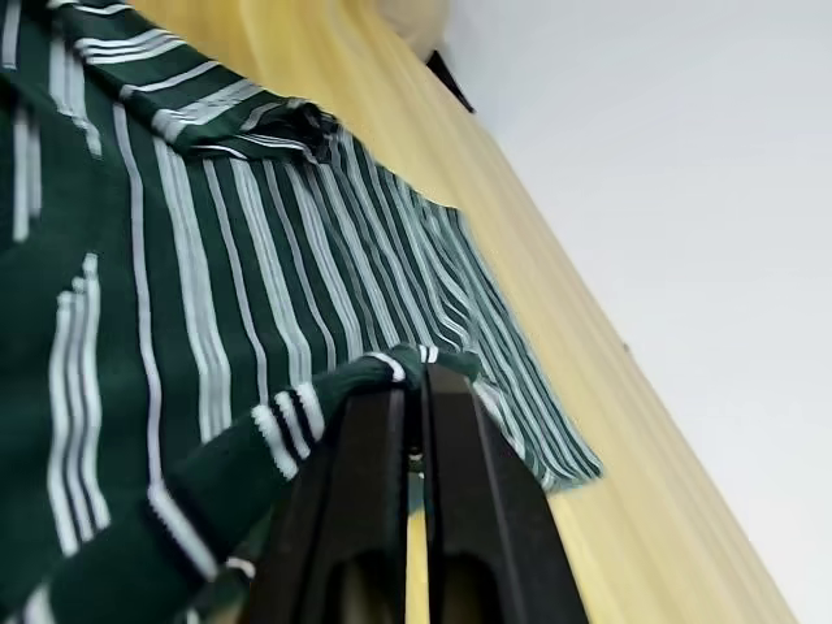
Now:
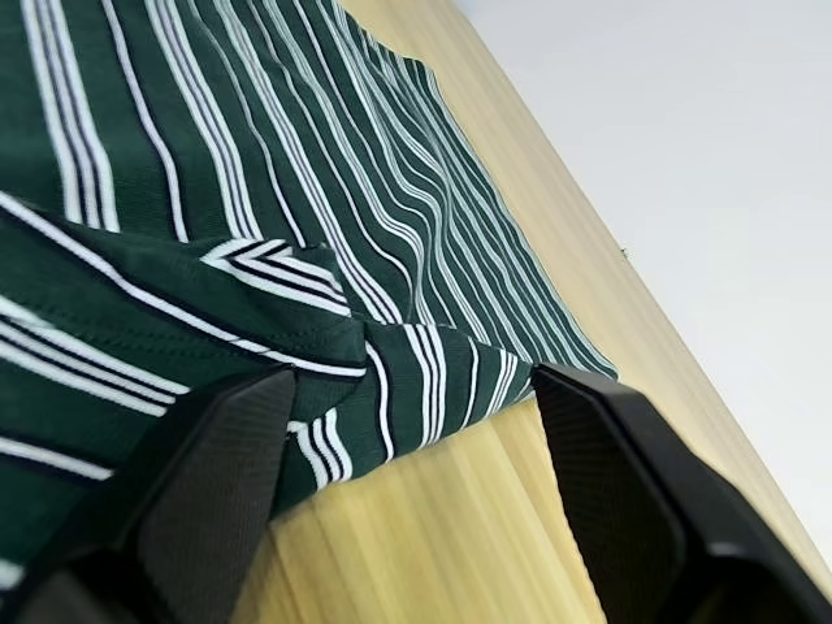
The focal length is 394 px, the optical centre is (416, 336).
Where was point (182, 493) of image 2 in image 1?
on the gripper
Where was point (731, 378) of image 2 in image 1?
[728, 475]
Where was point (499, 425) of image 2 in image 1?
hidden
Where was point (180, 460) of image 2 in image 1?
on the gripper
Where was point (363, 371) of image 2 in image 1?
moved
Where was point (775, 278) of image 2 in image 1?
[764, 384]
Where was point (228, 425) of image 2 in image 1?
on the gripper
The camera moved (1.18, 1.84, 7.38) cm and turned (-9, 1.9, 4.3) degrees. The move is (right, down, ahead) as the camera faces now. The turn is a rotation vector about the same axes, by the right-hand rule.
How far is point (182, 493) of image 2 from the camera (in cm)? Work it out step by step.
Match in image 1: it moves with the camera, so can't triangulate
Depth by eye ≈ 5.8 cm
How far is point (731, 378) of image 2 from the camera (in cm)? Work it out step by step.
Match in image 1: (728, 475)
Lens distortion: small
Corrected for the turn = (728, 475) rotated by (9, -1.9, -4.3) degrees = (703, 385)
Parallax in x = 703 − 731 = -28 px
Pixels from centre = 703 − 416 = 287 px
Depth = (focal length × move right − pixels from centre × move ahead) ÷ parallax = (394 × 1.18 − 287 × 7.38) ÷ (-28) = (464.92 − 2118.06) ÷ (-28) = -1653.14 ÷ (-28) = 59.0 cm
